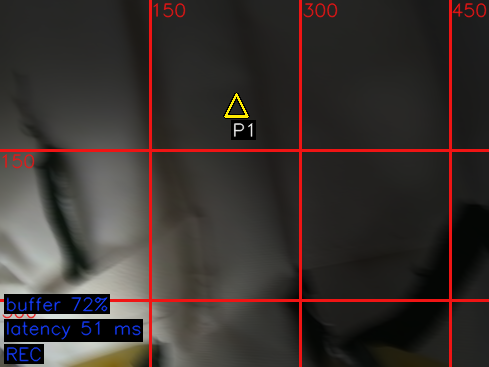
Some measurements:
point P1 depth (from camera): 13.2 centimeters
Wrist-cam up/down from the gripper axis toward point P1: Up
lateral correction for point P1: Left by 0.8 centimeters
